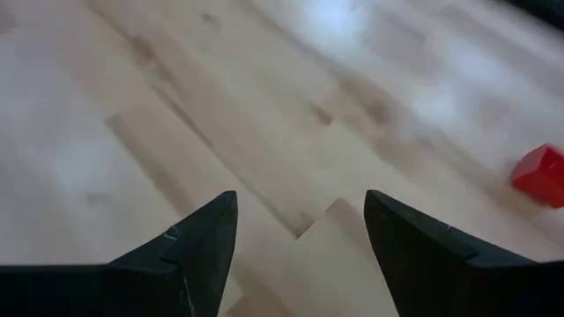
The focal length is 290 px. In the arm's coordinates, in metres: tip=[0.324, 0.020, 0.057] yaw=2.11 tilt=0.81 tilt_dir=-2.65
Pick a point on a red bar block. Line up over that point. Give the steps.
Red bar block: pixel (538, 176)
Going straight down, the gripper lands at: (291, 240)
Error right in the image ≈ 0.169 m
Error up in the image ≈ 0.041 m
Image right, in the arm's axes = (cos(yaw), sin(yaw)) = (cos(2.11), sin(2.11)) = (-0.513, 0.858)
Image up, in the arm's axes = (-sin(yaw), cos(yaw)) = (-0.858, -0.513)
Move = error right * image right + error up * image up = 0.169 * (-0.513, 0.858) + 0.041 * (-0.858, -0.513) = (-0.122, 0.124) m
Target = tip + move = (0.324, 0.020) + (-0.122, 0.124) = (0.202, 0.144) m
Length of the move = sqrt((-0.122)^2 + 0.124^2) = 0.174 m
Lined up before the move (within 0.02 m)? 0.174 >= 0.02, so no
